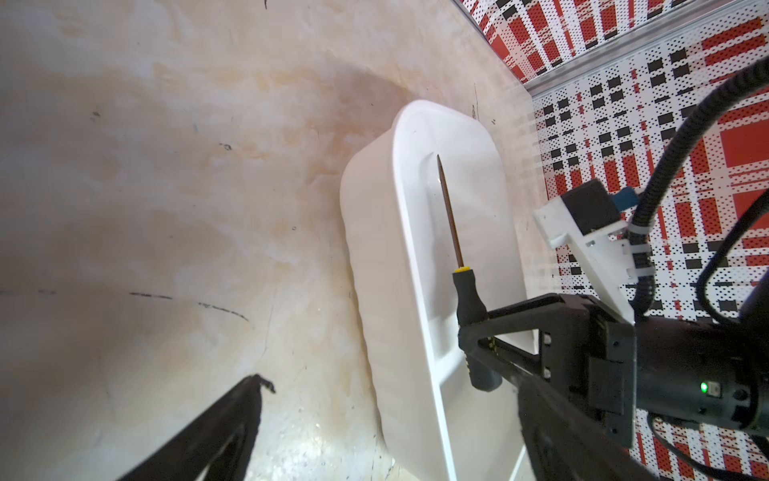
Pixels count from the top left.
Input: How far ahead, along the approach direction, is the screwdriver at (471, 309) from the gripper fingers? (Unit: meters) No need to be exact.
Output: 0.11 m
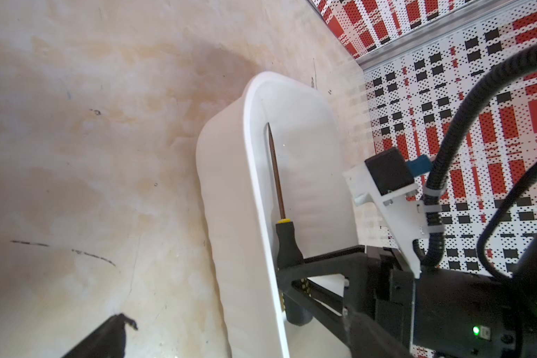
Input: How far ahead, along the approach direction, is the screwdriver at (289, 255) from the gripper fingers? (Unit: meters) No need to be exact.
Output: 0.12 m
